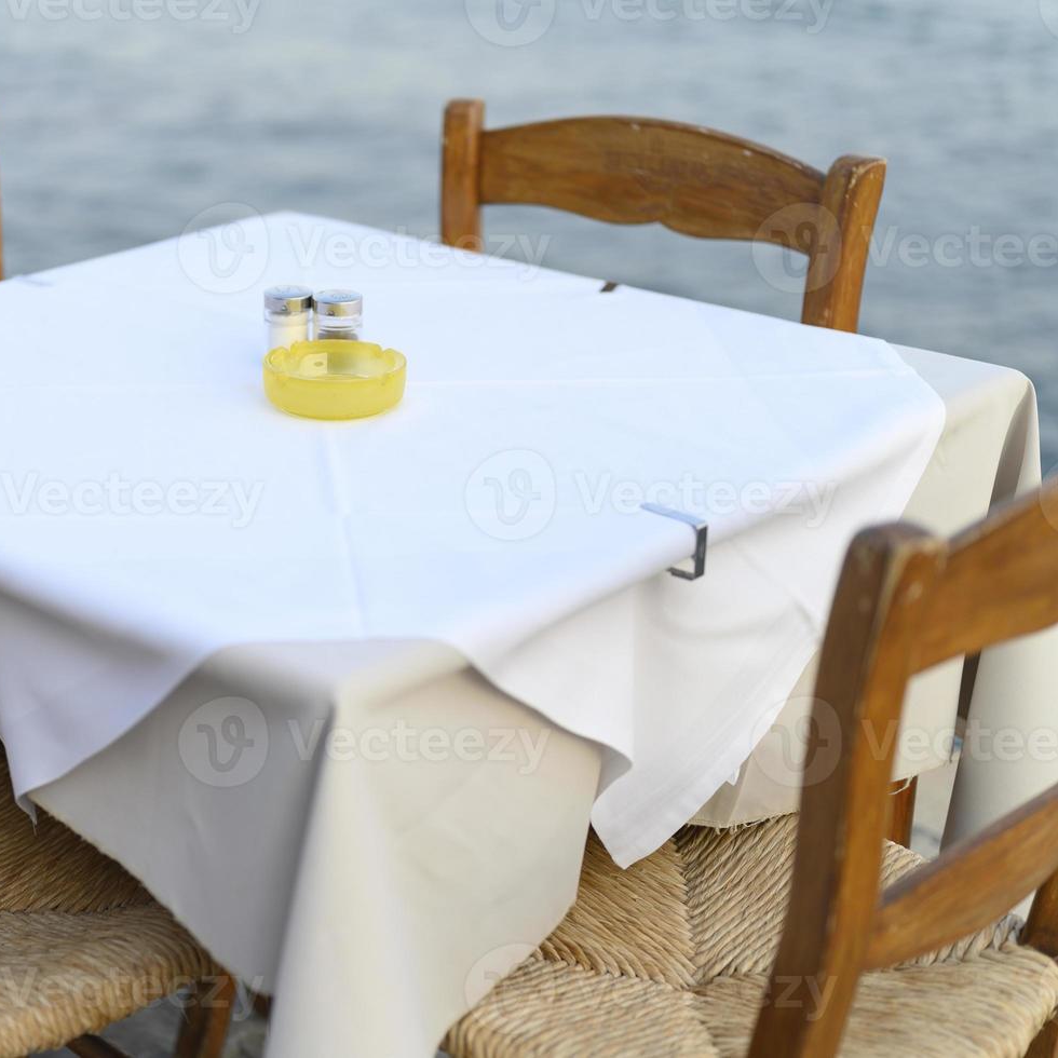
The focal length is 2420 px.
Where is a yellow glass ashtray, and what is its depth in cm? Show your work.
Location: (335, 379)
Opposite edges: (265, 378), (403, 379)
Apparent span = sqrt((403 - 265)^2 + (379 - 378)^2) = 138 px
Real span ≈ 9.9 cm
Depth = focal length * real span / apparent span = 2420 * 9.9 / 138 = 173.6 cm
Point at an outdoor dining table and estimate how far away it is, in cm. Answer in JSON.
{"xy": [358, 581], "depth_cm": 150.5}
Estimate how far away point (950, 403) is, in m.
1.76
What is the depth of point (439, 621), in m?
1.46
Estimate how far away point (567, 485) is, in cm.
162.8
